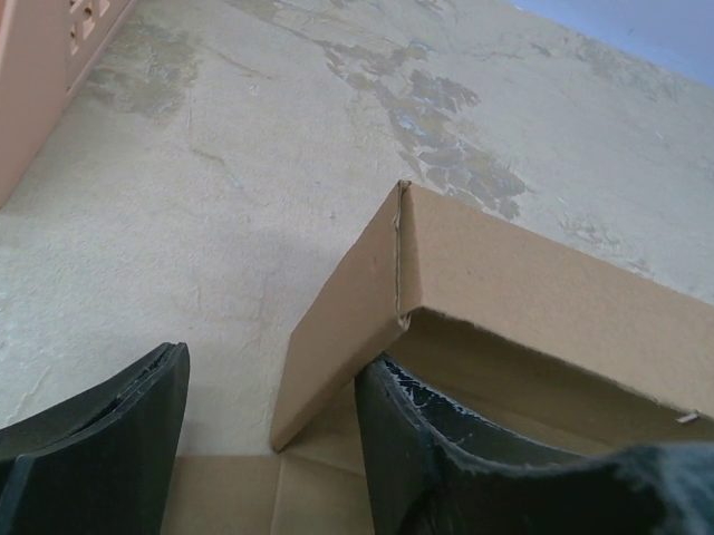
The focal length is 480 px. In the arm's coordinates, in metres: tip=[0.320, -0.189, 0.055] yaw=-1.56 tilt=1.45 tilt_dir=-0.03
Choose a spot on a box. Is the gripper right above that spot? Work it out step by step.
Box: at (577, 351)
Spot straight below the gripper: (234, 399)
Gap right in the image ~ 0.064 m
Gap up in the image ~ -0.013 m (measured parallel to the ground, though from here the point appears above the landing spot)
Image right, in the arm's axes = (cos(yaw), sin(yaw)) = (cos(-1.56), sin(-1.56)) = (0.011, -1.000)
Image up, in the arm's axes = (-sin(yaw), cos(yaw)) = (1.000, 0.011)
Move = gap right * image right + gap up * image up = 0.064 * (0.011, -1.000) + (-0.013) * (1.000, 0.011) = (-0.012, -0.064) m
Target = tip + move = (0.320, -0.189) + (-0.012, -0.064) = (0.308, -0.253) m
Length of the move = sqrt((-0.012)**2 + (-0.064)**2) = 0.065 m
Lined up (within 0.02 m)? 0.065 >= 0.02, so no
